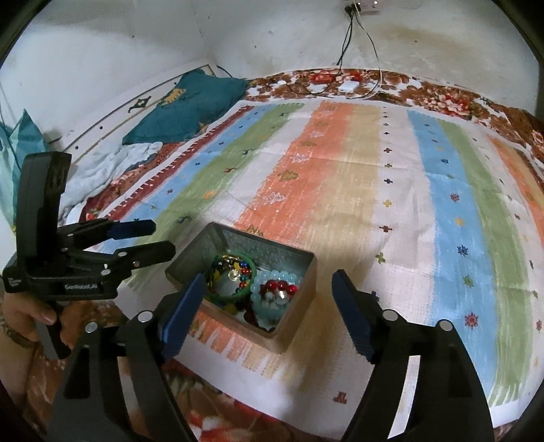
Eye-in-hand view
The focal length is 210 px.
is point column 197, row 338 more distant from the lens than point column 148, row 216
True or false?
false
is point column 366, row 159 more distant from the lens than point column 148, row 257
True or false?
true
is point column 347, row 347 more distant from the lens than point column 124, row 169
True or false?
false
Where along the depth axis is point column 195, row 346, counting from the camera? I need it in cm. Just the number.
20.5
Straight-line distance, point column 195, row 346 to point column 148, row 257? I need it in cm. Just the number.
13.5
